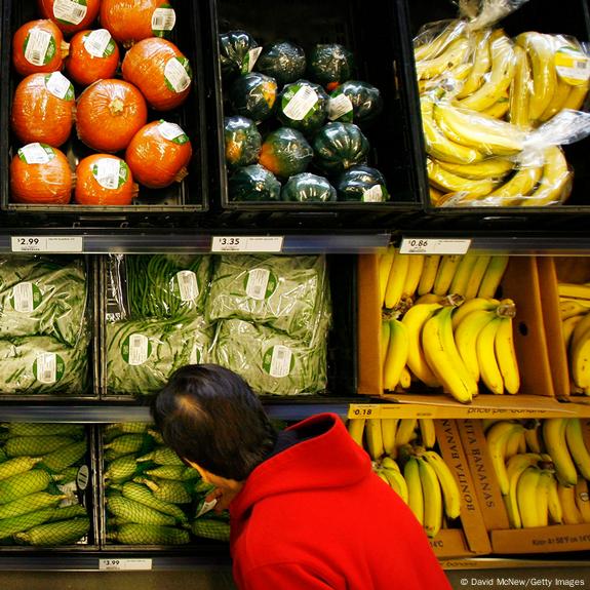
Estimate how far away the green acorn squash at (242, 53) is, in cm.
190.5
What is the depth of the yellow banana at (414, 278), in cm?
211.3
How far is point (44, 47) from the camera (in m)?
1.711
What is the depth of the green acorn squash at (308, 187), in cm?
170.2
